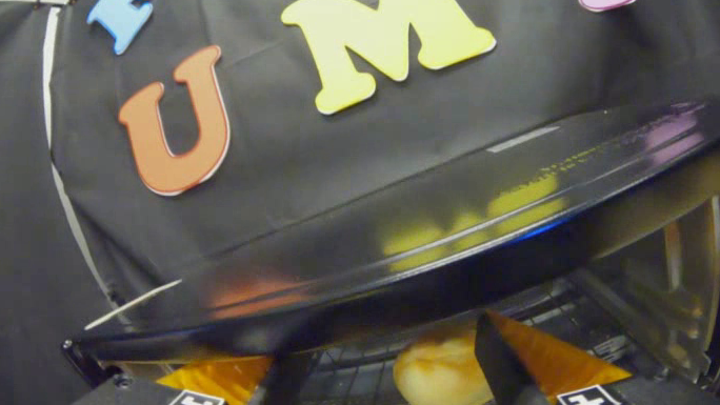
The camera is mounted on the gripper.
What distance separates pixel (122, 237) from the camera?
25.8 in
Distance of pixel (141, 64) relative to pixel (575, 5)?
37.4 in
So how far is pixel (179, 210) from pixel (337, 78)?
17.1 in
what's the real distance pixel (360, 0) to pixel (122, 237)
31.2 in
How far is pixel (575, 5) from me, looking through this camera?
16.8 in
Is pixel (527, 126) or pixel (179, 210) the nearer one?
Pixel (527, 126)
